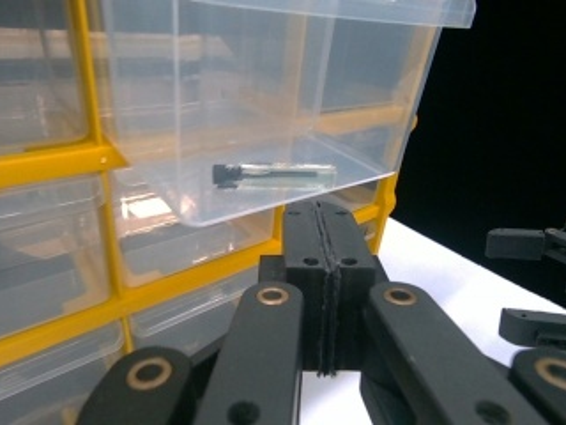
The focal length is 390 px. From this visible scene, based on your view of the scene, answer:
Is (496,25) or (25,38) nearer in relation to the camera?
(25,38)

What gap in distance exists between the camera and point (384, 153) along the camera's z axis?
19.3 cm

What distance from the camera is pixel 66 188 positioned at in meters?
0.176

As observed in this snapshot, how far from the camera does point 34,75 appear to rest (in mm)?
157

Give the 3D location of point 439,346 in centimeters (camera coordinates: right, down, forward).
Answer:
(2.5, 2.1, 6.1)

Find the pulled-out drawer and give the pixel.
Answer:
[271,114]

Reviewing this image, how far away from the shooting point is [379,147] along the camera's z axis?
191mm

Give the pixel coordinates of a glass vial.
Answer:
(271, 174)

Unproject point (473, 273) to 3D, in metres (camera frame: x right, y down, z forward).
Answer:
(0.240, 0.077, 0.488)

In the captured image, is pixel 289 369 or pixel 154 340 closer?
pixel 289 369

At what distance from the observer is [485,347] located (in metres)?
0.383

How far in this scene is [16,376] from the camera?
198 millimetres

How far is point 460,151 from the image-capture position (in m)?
1.076

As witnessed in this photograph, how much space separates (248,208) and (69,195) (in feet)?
0.307

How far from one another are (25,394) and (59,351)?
0.044 meters

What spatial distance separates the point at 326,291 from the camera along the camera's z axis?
83 millimetres

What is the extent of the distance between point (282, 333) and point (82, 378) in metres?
0.237

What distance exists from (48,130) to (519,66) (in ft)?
3.509

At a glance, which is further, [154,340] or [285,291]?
[154,340]
